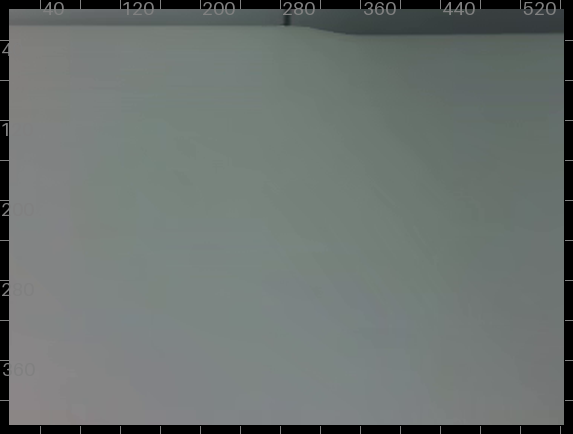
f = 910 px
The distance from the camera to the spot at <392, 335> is 411 millimeters.
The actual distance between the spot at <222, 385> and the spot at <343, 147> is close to 228 millimeters.
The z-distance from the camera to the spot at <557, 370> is 395 millimeters.
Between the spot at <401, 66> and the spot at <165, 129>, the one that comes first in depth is the spot at <165, 129>.
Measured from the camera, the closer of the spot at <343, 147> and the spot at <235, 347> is the spot at <235, 347>.
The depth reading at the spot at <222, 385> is 381 millimeters.
